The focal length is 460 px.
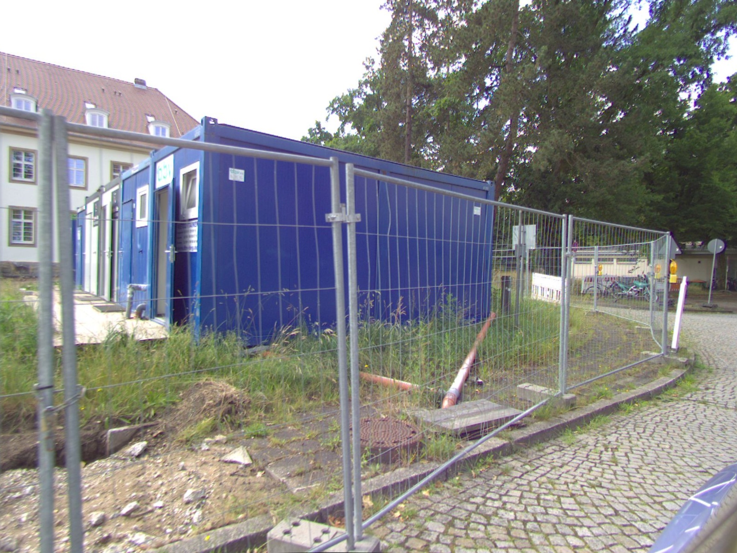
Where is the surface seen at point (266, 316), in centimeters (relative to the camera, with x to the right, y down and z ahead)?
(-140, 53, 617)

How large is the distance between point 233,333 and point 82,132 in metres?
4.47

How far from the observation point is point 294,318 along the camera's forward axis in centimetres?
644

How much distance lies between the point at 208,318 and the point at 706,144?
37.6m

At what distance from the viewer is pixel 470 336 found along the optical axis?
6862 millimetres

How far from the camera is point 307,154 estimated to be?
7.11ft

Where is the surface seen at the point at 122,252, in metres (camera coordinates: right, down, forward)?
(-4.99, -0.47, 8.96)

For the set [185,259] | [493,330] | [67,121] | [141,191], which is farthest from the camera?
[141,191]

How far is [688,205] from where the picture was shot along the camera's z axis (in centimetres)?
3423

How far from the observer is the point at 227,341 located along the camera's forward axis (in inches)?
229

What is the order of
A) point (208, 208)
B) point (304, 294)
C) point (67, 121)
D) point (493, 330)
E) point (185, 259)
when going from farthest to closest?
point (493, 330), point (304, 294), point (185, 259), point (208, 208), point (67, 121)

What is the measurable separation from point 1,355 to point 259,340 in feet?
9.22

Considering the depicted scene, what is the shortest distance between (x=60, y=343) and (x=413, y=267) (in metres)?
5.30

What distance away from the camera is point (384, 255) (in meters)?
7.53

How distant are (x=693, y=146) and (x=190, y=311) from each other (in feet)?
120

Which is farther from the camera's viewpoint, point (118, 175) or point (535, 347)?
point (118, 175)

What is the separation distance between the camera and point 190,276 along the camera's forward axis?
5959mm

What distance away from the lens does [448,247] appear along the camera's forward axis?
8.57 m

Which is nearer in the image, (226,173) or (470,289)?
(226,173)

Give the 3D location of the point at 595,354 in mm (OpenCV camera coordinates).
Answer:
(3710, 1230, 7808)

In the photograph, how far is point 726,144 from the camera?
38.4 metres

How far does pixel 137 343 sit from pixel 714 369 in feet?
27.7

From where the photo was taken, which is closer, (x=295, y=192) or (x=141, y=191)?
(x=295, y=192)
